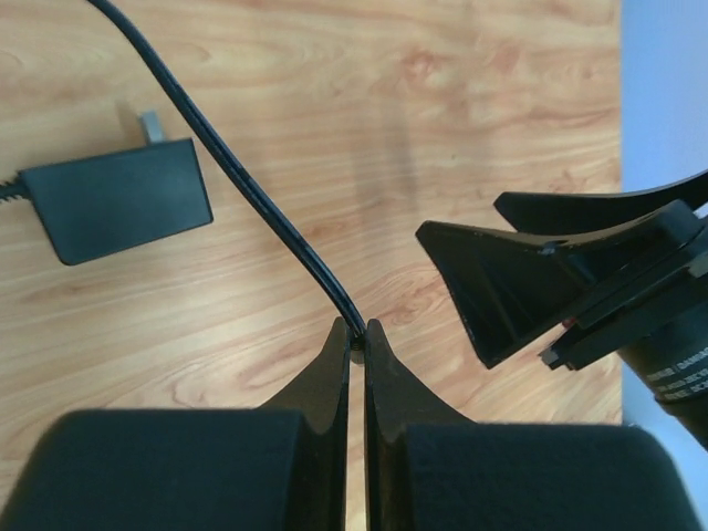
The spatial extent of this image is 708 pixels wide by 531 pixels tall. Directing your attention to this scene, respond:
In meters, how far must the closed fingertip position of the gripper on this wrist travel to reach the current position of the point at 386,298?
0.192

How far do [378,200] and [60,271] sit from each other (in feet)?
0.672

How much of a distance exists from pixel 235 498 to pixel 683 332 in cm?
19.7

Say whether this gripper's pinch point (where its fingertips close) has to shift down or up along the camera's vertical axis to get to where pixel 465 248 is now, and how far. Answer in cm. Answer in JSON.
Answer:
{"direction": "up", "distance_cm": 3.0}

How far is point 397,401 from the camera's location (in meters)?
0.079

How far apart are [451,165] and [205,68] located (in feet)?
0.694

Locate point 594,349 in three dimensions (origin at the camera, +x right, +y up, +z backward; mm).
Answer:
(102, -35, -188)

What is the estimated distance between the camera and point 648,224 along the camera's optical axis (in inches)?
5.70

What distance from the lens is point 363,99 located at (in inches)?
12.07

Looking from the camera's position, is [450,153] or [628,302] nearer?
[628,302]

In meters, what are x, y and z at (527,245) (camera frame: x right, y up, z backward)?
(0.070, 0.010, -0.181)

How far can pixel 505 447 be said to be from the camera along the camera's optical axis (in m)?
0.032

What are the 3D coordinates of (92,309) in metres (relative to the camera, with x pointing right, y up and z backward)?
(-0.137, -0.021, -0.218)

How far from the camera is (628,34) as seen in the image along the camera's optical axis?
0.560 m

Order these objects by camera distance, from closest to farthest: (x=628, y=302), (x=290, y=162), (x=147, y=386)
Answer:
(x=628, y=302), (x=147, y=386), (x=290, y=162)

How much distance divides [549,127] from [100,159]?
1.395ft

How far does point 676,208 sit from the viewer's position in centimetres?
14.9

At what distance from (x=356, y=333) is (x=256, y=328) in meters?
0.163

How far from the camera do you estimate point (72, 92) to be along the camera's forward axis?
20.3 centimetres

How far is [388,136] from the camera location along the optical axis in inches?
12.75

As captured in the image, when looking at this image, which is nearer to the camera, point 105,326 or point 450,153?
point 105,326

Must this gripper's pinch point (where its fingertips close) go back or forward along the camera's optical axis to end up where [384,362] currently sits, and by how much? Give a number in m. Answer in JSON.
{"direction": "back", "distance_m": 0.048}

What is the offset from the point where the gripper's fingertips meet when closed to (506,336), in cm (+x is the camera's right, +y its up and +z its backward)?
(6.9, -1.1, -5.2)

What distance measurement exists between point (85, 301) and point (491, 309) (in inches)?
7.93

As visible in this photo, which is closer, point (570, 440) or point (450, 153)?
point (570, 440)

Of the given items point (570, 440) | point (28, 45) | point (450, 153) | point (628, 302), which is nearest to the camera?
point (570, 440)

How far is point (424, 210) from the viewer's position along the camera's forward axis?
355mm
